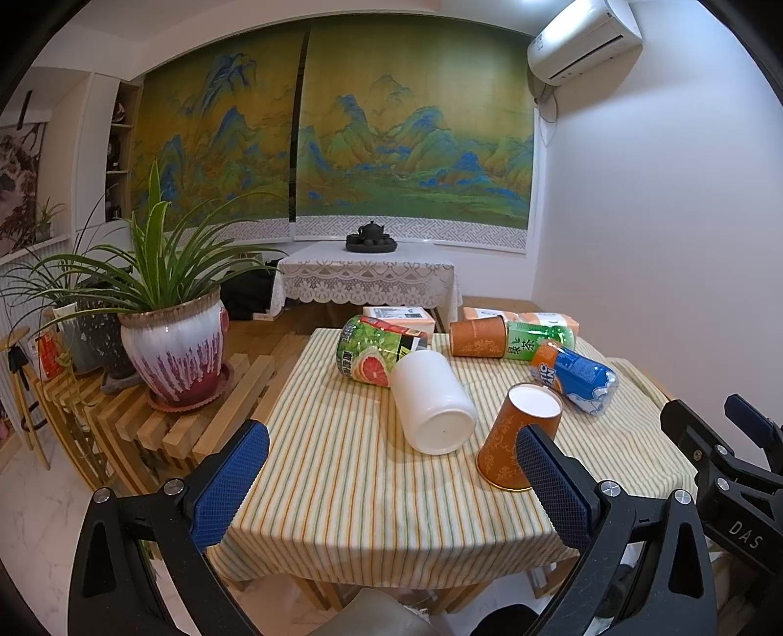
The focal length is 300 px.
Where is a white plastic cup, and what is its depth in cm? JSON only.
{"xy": [436, 411], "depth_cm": 25.7}
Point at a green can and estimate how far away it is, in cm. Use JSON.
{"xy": [526, 336], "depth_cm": 45.8}
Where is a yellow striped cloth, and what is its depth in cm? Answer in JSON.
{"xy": [343, 504], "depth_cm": 22.5}
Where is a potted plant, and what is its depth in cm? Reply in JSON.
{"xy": [161, 290], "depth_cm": 29.2}
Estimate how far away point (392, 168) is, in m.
1.62
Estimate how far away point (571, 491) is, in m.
0.07
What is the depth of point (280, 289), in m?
1.17
